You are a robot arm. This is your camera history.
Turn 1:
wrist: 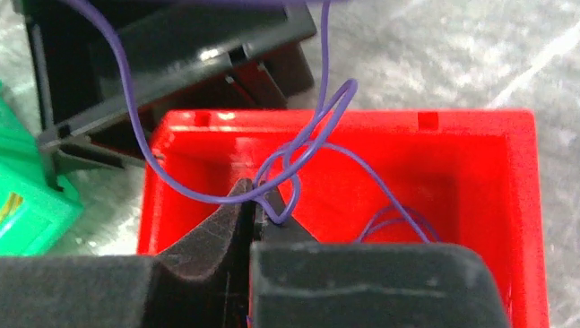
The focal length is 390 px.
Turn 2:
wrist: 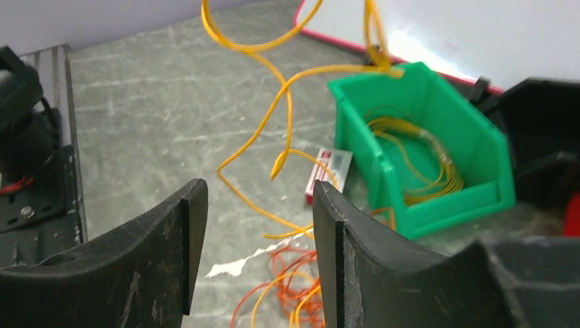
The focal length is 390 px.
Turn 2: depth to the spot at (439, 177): 16.5 inches
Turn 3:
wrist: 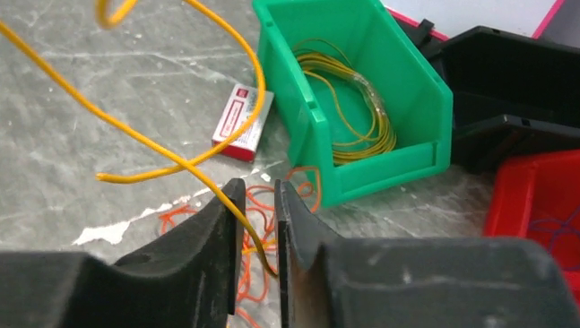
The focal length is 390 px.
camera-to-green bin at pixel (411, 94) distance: 13.3 inches
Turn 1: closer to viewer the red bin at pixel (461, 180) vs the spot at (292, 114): the spot at (292, 114)
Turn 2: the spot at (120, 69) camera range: 24.0 inches
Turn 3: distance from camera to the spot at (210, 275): 3.0 inches
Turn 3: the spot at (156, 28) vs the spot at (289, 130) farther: the spot at (156, 28)
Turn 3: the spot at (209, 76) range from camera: 14.9 inches
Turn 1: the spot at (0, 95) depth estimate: 11.4 inches
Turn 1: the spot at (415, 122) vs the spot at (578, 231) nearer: the spot at (415, 122)
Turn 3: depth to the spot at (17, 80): 13.1 inches
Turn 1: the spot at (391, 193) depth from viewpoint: 8.4 inches
